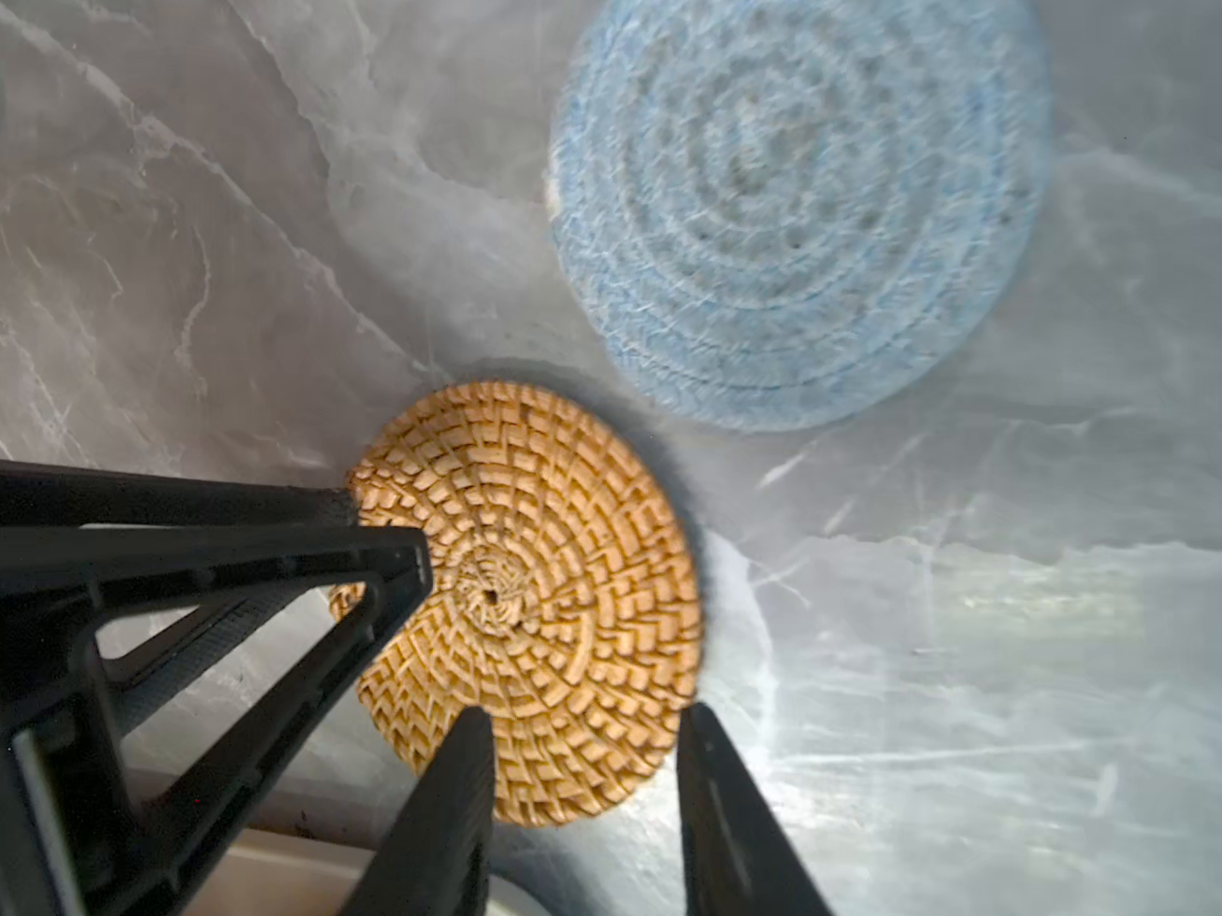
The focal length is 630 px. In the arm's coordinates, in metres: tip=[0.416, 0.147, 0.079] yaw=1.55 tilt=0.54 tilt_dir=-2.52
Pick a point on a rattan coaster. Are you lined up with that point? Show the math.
Rattan coaster: pixel (558, 627)
Spot straight below the gripper: (661, 597)
Offset right in the picture ≈ -0.026 m
Offset up in the picture ≈ -0.011 m
Picture right, in the arm's axes = (cos(yaw), sin(yaw)) = (cos(1.55), sin(1.55)) = (0.021, 1.000)
Picture up, in the arm's axes = (-sin(yaw), cos(yaw)) = (-1.000, 0.021)
Move = offset right × picture right + offset up × picture up = -0.026 × (0.021, 1.000) + (-0.011) × (-1.000, 0.021) = (0.010, -0.026) m
New position = tip + move = (0.416, 0.147) + (0.010, -0.026) = (0.426, 0.121) m
Length of the move = √(0.010² + (-0.026)²) = 0.028 m
Lined up (within 0.02 m)? 0.028 ≥ 0.02, so no
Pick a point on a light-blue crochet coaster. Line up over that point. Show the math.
Light-blue crochet coaster: pixel (801, 152)
Spot straight below the gripper: (661, 597)
Offset right in the picture ≈ 0.030 m
Offset up in the picture ≈ 0.095 m
Picture right, in the arm's axes = (cos(yaw), sin(yaw)) = (cos(1.55), sin(1.55)) = (0.021, 1.000)
Picture up, in the arm's axes = (-sin(yaw), cos(yaw)) = (-1.000, 0.021)
Move = offset right × picture right + offset up × picture up = 0.030 × (0.021, 1.000) + 0.095 × (-1.000, 0.021) = (-0.094, 0.032) m
New position = tip + move = (0.416, 0.147) + (-0.094, 0.032) = (0.322, 0.179) m
Length of the move = √((-0.094)² + 0.032²) = 0.099 m
Lined up before the move (within 0.02 m)? 0.099 ≥ 0.02, so no
